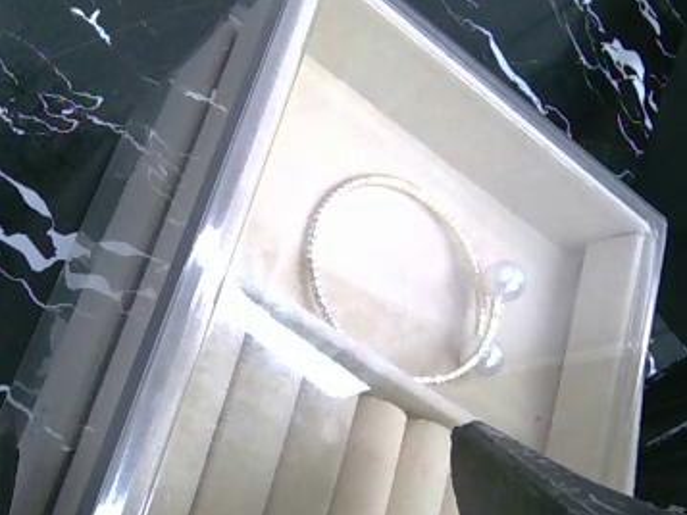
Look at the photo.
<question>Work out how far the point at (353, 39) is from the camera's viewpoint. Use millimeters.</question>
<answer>192 mm from the camera.</answer>
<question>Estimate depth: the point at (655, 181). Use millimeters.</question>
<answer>That's 376 mm.</answer>
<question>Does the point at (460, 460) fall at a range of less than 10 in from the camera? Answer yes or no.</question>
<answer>yes</answer>
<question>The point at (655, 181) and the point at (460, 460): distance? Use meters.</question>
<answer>Roughly 0.270 m.</answer>
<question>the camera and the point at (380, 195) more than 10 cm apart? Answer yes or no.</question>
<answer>yes</answer>
